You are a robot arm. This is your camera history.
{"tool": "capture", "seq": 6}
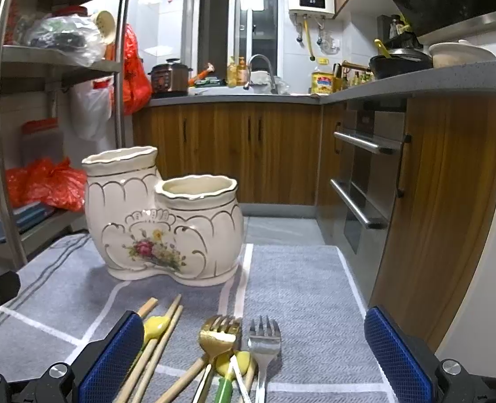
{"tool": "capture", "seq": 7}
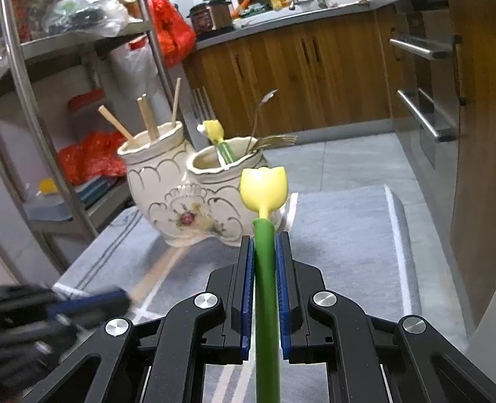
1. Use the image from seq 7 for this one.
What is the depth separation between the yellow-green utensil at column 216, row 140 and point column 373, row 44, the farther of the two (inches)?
about 38.4 inches
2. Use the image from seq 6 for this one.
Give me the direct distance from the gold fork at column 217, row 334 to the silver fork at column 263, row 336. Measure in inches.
about 1.4 inches
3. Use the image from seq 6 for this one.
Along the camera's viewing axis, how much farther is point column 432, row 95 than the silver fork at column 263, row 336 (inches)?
about 9.3 inches
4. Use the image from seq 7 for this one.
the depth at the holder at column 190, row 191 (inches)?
about 11.7 inches
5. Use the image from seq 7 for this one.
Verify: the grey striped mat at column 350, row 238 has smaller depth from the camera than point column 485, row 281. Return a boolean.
true
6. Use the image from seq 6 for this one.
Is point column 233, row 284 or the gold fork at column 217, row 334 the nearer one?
the gold fork at column 217, row 334
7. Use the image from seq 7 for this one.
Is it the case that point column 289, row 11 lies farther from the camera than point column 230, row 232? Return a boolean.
true
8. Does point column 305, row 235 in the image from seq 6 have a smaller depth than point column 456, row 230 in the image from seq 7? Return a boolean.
false
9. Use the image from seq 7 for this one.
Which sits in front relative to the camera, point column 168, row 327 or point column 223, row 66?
point column 168, row 327
